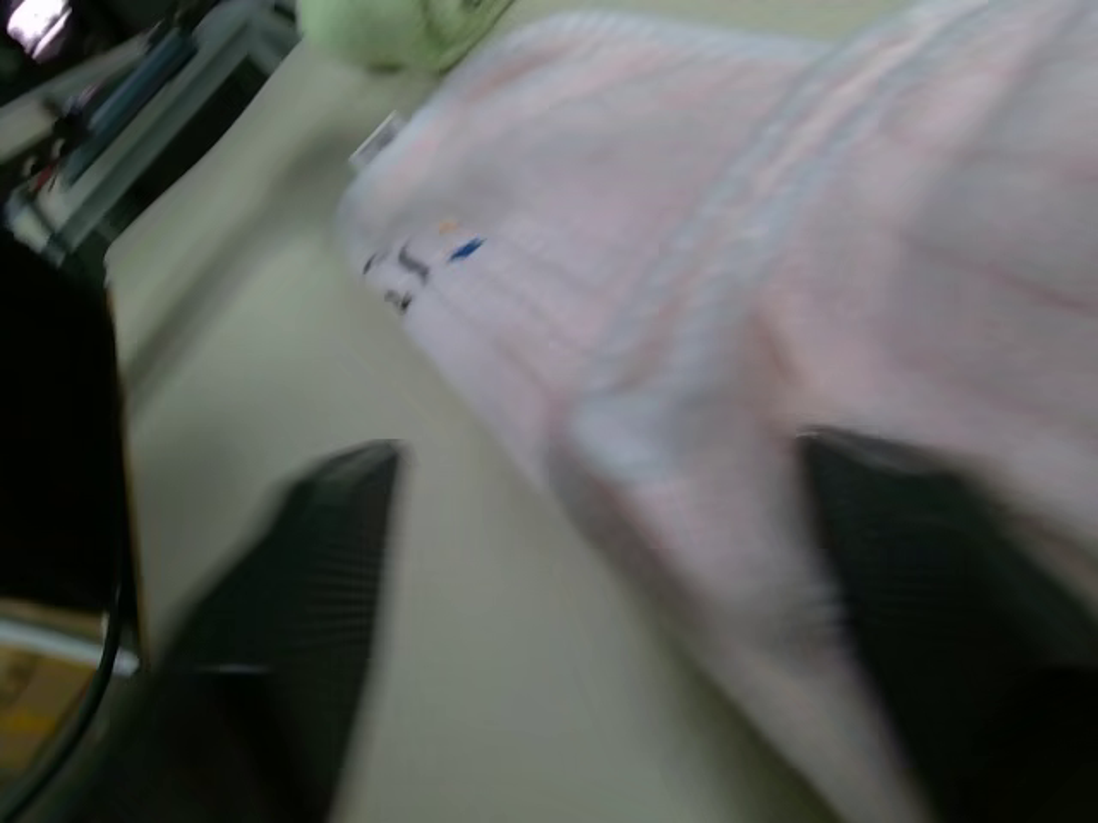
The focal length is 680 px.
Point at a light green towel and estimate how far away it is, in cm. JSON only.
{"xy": [368, 33], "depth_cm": 31.7}
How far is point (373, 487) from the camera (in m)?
0.087
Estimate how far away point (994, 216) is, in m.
0.094
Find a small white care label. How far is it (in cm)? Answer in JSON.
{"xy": [368, 150], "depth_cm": 31.8}
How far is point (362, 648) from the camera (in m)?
0.079
